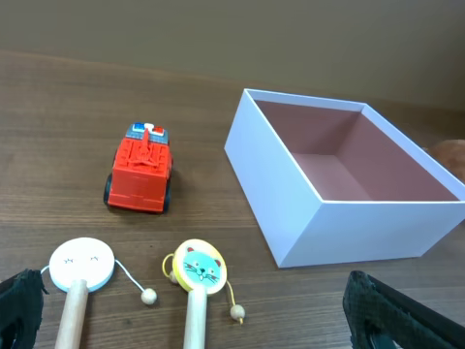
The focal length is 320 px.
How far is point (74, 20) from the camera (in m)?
0.523
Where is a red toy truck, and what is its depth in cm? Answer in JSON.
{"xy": [138, 189], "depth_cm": 28.1}
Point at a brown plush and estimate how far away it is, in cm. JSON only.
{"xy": [460, 154], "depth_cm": 41.3}
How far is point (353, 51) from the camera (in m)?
0.653
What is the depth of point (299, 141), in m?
0.453
